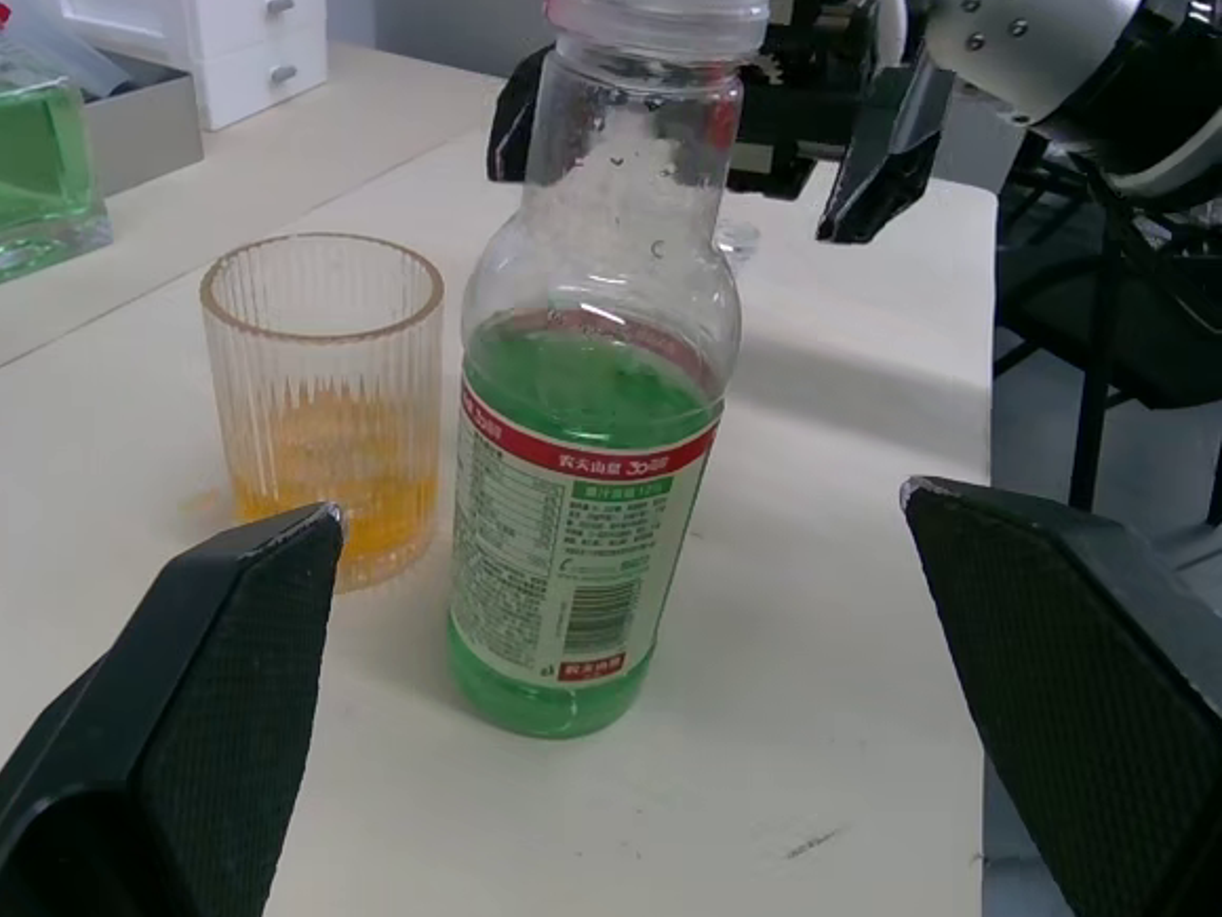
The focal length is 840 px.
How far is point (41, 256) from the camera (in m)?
0.417
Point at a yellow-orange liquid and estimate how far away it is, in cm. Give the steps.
Pixel: (363, 454)
Edge pixels: (234, 491), (437, 491)
Apparent span = 437 - 234 = 203 px
True span: about 6.5 cm
Depth = focal length * true span / apparent span = 840 * 6.5 / 203 = 26.9 cm
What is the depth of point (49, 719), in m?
0.060
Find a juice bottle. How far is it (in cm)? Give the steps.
Pixel: (601, 304)
Edge pixels: (464, 317), (735, 344)
Apparent span = sqrt((735 - 464)^2 + (344 - 317)^2) = 272 px
True span: about 6.1 cm
Depth = focal length * true span / apparent span = 840 * 6.1 / 272 = 18.8 cm
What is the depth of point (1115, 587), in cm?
6.8
